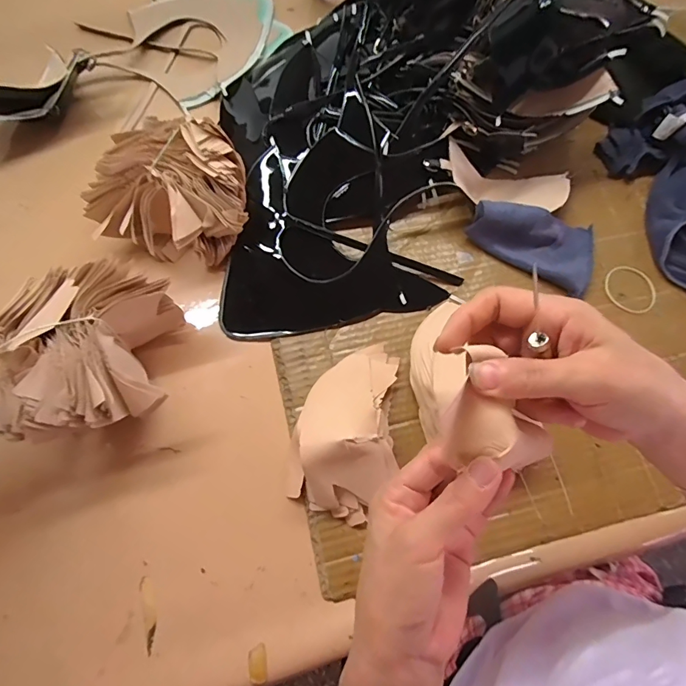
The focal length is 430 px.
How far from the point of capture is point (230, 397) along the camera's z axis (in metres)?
0.433

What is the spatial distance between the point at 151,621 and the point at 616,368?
401 millimetres

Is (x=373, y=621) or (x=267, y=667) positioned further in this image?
(x=267, y=667)

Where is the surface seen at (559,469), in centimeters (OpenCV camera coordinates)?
(20.6, 12.1, 40.9)

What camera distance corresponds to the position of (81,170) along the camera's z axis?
1.654 ft

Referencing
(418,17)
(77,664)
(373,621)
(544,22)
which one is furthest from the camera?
(418,17)

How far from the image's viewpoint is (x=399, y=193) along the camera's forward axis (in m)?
0.474

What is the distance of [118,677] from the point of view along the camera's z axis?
0.345m

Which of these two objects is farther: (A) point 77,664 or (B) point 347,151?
(B) point 347,151

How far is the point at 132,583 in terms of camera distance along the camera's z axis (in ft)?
1.218

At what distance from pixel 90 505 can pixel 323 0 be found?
0.705 meters

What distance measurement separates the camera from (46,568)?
0.372 metres

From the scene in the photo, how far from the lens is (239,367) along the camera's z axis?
1.451ft

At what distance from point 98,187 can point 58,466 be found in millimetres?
269

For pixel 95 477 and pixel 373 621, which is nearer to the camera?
pixel 373 621

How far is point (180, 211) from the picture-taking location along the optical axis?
0.418 meters

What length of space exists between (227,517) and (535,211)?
441mm

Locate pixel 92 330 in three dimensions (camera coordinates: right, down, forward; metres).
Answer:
(-0.212, -0.011, 0.364)

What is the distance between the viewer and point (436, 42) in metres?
0.490

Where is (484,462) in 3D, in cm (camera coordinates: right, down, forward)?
(7.4, 6.2, 22.3)

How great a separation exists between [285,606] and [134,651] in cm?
12.7

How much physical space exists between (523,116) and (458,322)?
33.7 cm

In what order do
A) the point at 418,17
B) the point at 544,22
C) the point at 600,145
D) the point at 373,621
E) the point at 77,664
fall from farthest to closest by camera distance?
1. the point at 600,145
2. the point at 418,17
3. the point at 544,22
4. the point at 77,664
5. the point at 373,621
